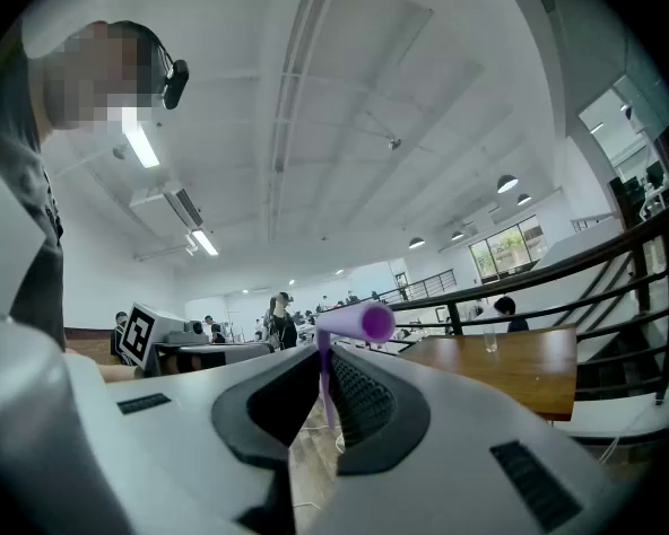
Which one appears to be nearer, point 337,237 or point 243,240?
point 243,240

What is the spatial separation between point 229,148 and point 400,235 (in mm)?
6359

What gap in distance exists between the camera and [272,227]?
13.717 ft

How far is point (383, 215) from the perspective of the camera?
570.1cm

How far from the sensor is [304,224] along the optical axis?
491.0 centimetres

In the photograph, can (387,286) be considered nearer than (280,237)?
No

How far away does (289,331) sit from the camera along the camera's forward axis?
2.347 meters

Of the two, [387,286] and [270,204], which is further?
[387,286]

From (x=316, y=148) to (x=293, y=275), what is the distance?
3.669 m

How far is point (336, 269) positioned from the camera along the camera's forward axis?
5707 mm

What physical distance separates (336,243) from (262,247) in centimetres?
241.0

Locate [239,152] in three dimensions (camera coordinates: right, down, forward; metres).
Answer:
(-1.416, -1.732, 2.047)

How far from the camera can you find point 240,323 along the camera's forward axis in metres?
5.057

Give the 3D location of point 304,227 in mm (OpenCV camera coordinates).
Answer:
(-914, -1233, 5092)

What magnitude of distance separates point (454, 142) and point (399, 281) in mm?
5149

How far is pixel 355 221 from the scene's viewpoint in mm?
5742

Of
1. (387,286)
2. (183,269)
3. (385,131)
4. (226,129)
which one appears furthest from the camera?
(387,286)

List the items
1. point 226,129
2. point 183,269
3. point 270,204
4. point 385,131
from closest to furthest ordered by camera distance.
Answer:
point 226,129 → point 385,131 → point 270,204 → point 183,269

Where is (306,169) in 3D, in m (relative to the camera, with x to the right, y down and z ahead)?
(-0.525, -1.918, 3.036)

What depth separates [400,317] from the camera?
6665 mm

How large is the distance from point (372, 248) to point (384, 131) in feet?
13.452

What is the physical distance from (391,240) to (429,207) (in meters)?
1.981

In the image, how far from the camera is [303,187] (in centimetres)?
351.7
